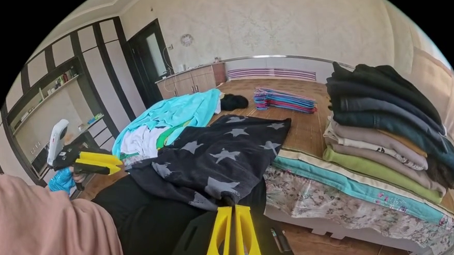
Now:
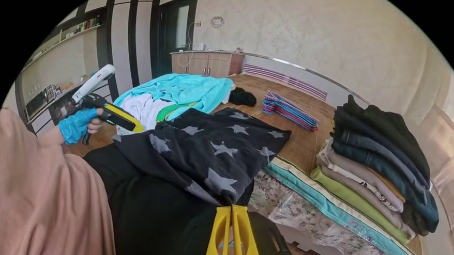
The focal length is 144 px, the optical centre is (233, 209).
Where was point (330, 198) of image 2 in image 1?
[350, 176]
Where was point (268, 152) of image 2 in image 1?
[272, 145]
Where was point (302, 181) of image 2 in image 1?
[316, 166]
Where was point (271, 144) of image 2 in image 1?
[273, 137]
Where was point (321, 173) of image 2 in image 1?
[333, 151]
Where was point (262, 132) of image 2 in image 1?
[262, 128]
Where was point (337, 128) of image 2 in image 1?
[334, 99]
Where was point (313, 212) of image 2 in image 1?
[337, 196]
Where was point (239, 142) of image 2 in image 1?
[240, 144]
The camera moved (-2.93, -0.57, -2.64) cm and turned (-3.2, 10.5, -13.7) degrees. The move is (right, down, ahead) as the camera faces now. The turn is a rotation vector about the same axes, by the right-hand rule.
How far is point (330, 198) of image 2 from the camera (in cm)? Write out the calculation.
In image 1: (350, 176)
Lens distortion: too large to triangulate
Estimated depth ≈ 50.1 cm
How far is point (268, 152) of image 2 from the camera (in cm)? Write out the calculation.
In image 1: (272, 145)
Lens distortion: too large to triangulate
Estimated depth ≈ 49.9 cm
